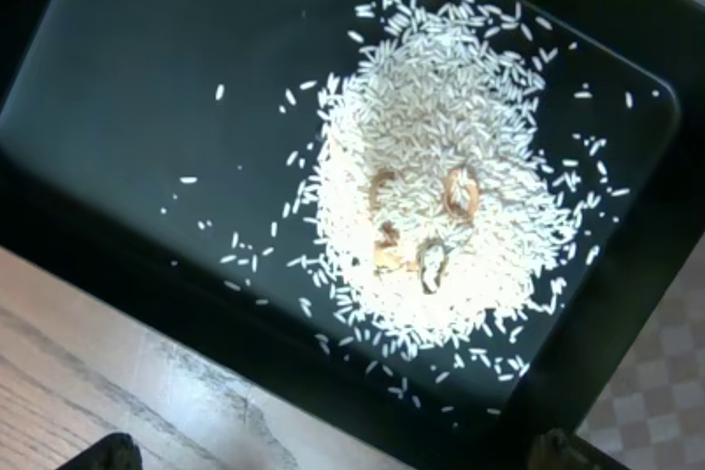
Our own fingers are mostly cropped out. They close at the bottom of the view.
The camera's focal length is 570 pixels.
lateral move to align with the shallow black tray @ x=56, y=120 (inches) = 4.5 left
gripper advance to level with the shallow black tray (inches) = 6.7
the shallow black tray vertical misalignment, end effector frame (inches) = 0.8 up
